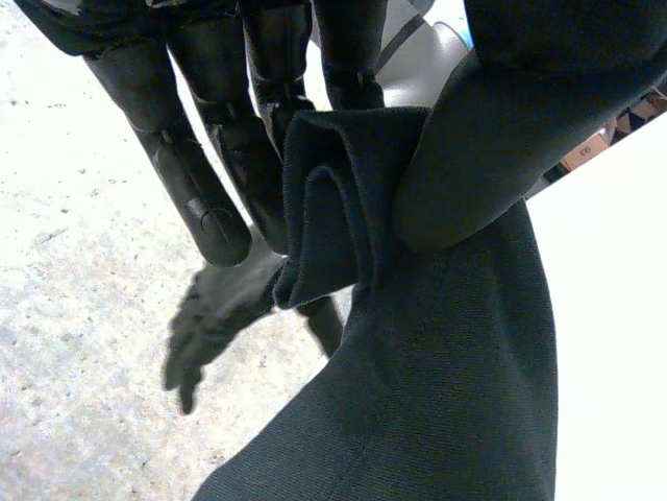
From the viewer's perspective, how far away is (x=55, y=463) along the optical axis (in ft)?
1.93

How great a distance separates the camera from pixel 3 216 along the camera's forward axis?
0.71 metres

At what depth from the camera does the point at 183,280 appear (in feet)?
2.80

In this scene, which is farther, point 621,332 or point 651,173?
point 651,173

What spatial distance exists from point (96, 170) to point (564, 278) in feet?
2.90

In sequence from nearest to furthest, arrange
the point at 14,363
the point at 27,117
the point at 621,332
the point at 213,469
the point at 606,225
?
the point at 621,332, the point at 606,225, the point at 14,363, the point at 213,469, the point at 27,117

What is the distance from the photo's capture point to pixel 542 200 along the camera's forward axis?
64.9 cm

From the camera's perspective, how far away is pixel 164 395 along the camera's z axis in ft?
2.37

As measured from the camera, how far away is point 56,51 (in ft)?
3.12

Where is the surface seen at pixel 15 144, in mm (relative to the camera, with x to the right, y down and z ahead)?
(-618, -212, 784)

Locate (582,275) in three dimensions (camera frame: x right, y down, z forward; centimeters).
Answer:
(26.3, 2.2, 43.2)

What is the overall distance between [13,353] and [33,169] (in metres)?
0.36

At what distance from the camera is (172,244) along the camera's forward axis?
0.88 m

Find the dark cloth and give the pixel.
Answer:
(344,198)

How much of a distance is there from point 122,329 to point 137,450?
20.8 cm

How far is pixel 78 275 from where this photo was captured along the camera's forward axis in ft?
2.41

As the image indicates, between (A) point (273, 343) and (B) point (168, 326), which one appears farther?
(A) point (273, 343)

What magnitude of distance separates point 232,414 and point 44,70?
0.86 m
